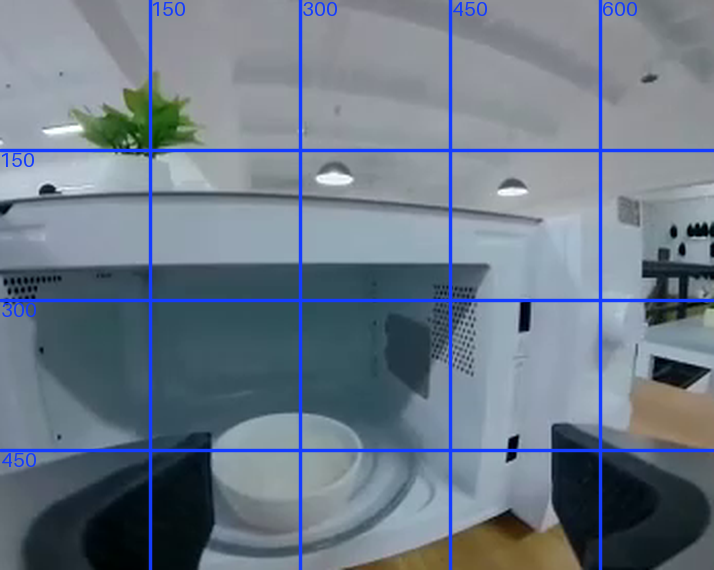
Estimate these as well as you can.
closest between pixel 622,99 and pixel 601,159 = pixel 622,99
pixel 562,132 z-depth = 4.58 m
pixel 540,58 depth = 3.04 m
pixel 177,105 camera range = 0.20 m
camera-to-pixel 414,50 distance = 3.19 m
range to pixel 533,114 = 4.22 m
